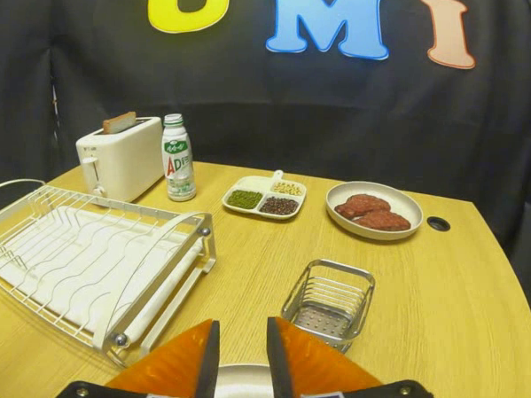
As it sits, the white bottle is 18 cm tall.
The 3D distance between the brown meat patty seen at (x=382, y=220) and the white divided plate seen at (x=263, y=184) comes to 27 cm.
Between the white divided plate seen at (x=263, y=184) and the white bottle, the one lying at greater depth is the white divided plate.
